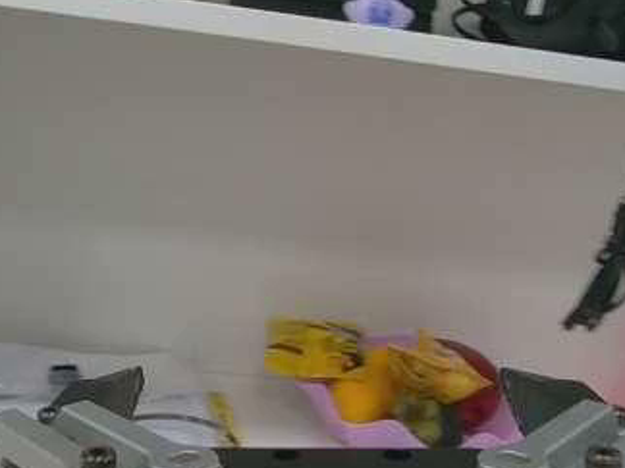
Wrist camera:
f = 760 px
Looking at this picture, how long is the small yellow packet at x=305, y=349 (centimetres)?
8.2 cm
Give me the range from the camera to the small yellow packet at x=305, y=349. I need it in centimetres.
66.0 cm
